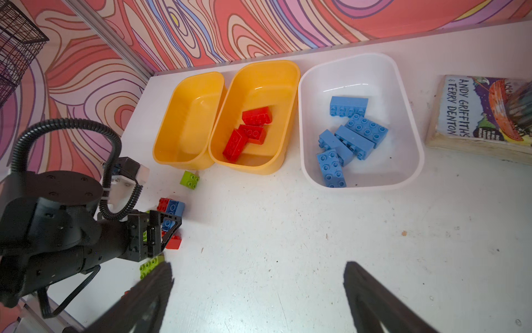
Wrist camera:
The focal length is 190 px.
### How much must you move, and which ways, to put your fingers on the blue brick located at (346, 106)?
17.7 centimeters right, then 2.2 centimeters up, then 29.8 centimeters forward

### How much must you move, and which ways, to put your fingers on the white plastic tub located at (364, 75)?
22.4 centimeters right, then 7.1 centimeters up, then 34.3 centimeters forward

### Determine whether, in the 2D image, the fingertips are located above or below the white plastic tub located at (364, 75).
below

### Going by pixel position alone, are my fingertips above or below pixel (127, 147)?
below

